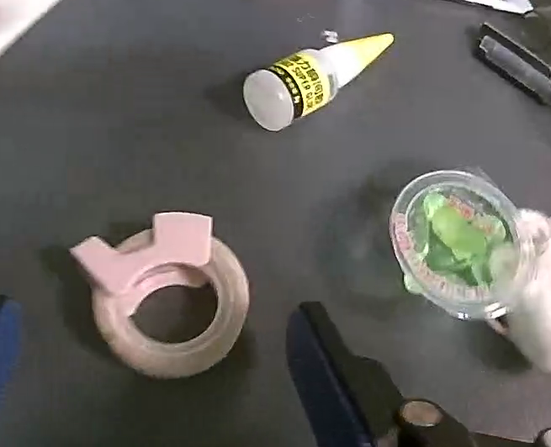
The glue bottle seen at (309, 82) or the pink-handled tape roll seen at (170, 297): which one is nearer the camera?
the pink-handled tape roll
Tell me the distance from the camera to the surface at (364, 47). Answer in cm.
about 19.9 centimetres
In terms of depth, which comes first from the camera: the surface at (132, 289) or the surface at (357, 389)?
the surface at (357, 389)
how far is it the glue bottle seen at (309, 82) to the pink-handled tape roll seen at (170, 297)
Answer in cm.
about 8.7 centimetres
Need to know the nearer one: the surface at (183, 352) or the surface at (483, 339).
the surface at (183, 352)
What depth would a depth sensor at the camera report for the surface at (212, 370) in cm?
about 14.0 centimetres
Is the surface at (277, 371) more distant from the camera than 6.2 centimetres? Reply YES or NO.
YES
